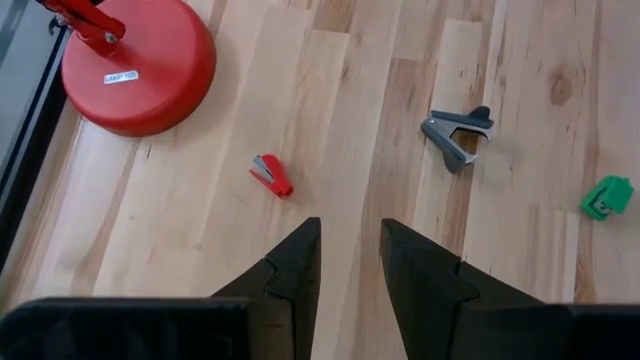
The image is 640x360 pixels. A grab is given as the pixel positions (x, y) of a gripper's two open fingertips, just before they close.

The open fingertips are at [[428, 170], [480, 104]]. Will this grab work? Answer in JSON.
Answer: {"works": true}

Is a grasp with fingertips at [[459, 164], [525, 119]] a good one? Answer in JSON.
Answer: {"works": false, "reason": "finger_hits_object"}

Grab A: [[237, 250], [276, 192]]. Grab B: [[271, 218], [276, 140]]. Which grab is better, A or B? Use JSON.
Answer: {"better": "B", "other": "finger_hits_object"}

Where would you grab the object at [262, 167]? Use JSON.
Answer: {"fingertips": [[257, 195], [292, 156]]}

